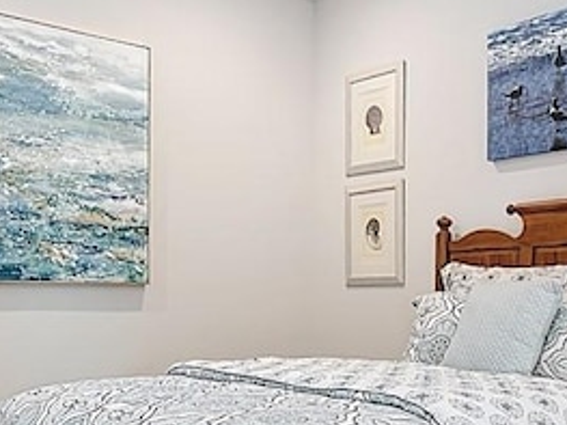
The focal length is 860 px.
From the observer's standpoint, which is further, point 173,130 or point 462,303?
point 173,130

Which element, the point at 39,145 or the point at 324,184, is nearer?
the point at 39,145

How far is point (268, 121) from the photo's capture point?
5075mm

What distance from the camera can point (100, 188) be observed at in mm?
4430

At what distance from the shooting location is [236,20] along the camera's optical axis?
499 centimetres

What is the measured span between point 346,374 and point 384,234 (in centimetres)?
205

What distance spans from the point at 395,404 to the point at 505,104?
2283 millimetres

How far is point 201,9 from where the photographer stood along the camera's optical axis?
4.88 meters

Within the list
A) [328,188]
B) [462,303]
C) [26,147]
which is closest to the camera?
[462,303]

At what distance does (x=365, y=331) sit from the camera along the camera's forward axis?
15.6 ft

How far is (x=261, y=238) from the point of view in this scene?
4993 mm

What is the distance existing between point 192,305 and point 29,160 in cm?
109

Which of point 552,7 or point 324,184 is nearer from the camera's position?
point 552,7

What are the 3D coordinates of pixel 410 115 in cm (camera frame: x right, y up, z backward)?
(67, 51, -453)

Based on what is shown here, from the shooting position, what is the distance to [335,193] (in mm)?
5025

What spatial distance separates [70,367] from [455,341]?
201 cm

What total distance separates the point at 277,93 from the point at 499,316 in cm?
243

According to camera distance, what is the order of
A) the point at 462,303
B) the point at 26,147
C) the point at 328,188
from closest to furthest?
the point at 462,303 → the point at 26,147 → the point at 328,188

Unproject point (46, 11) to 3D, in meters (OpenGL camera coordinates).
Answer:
(-1.08, 0.93, -4.40)

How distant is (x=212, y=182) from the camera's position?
4838 millimetres

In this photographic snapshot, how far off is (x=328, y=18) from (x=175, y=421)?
357 cm

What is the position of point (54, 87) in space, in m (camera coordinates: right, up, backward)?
(-1.04, 0.58, -4.35)

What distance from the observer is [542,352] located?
9.80 feet
